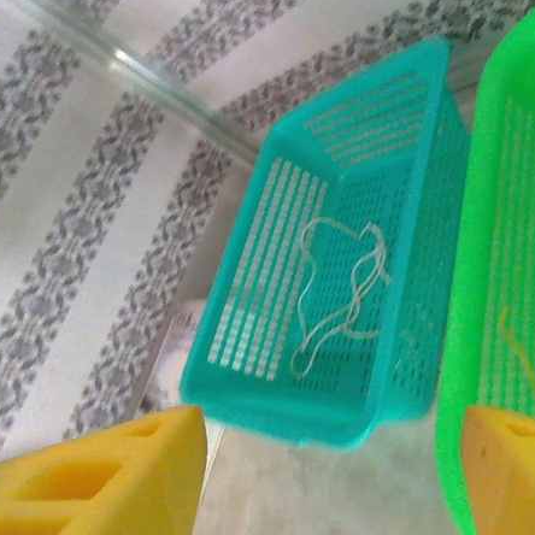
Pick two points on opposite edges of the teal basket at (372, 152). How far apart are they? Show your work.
True size ≈ 34.8 cm
Opposite edges: (290, 439), (423, 41)
Size in the image = √((423 − 290)² + (439 − 41)²) = 420 px
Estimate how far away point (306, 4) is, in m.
0.52
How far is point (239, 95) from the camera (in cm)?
71.7
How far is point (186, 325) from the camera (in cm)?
66.3
